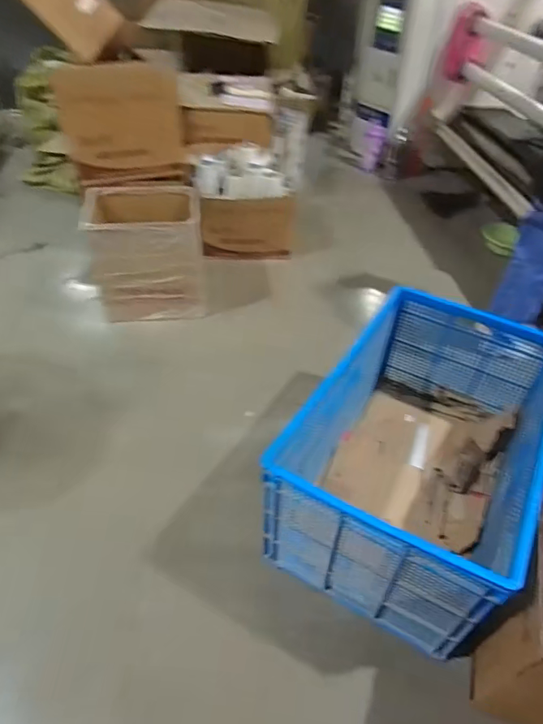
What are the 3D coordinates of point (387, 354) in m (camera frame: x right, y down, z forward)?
(0.504, -0.029, 2.009)

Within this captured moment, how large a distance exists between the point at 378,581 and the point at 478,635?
0.30 meters

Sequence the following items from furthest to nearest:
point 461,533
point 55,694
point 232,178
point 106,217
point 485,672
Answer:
point 232,178, point 106,217, point 461,533, point 55,694, point 485,672

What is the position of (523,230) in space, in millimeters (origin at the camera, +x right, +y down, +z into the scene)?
(1106, -573, 2066)

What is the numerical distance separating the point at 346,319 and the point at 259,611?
1.85 m

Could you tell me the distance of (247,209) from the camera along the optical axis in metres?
2.60

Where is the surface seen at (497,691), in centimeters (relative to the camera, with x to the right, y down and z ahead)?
(58.7, 85.9, 111.5)

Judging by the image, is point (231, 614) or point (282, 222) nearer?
point (231, 614)

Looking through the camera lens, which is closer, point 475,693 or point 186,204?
point 475,693

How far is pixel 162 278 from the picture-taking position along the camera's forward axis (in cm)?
233.0

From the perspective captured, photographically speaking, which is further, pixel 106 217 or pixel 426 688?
pixel 106 217

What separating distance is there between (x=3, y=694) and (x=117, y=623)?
330 millimetres

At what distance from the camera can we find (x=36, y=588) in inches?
53.65

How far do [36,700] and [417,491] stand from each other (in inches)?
53.54

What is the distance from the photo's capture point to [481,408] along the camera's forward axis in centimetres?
185.2

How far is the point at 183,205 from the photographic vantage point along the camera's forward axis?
7.611ft

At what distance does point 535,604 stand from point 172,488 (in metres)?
1.11

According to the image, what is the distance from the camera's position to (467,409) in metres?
1.88

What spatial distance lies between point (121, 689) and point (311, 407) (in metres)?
1.03

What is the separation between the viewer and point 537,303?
209.8cm

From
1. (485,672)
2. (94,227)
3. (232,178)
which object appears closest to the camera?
(485,672)

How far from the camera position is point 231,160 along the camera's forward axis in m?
2.73

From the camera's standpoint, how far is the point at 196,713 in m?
1.36
